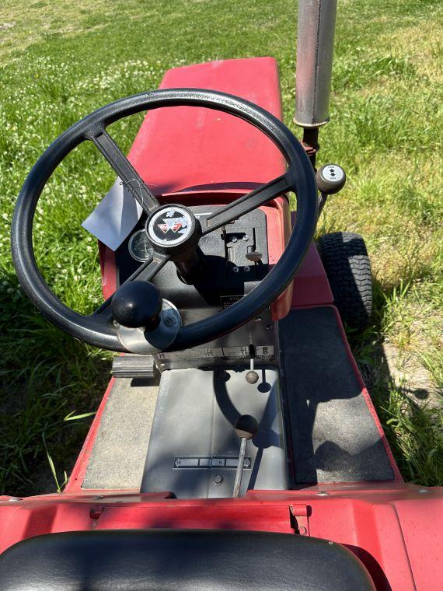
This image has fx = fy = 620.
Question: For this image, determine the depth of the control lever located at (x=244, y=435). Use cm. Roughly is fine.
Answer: Depth: 89 centimetres.

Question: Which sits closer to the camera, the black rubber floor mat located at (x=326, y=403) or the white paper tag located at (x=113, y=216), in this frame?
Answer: The white paper tag is closer to the camera.

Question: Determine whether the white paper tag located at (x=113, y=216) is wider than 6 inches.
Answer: no

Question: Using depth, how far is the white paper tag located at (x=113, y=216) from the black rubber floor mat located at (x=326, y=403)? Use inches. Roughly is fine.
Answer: Approximately 21 inches.

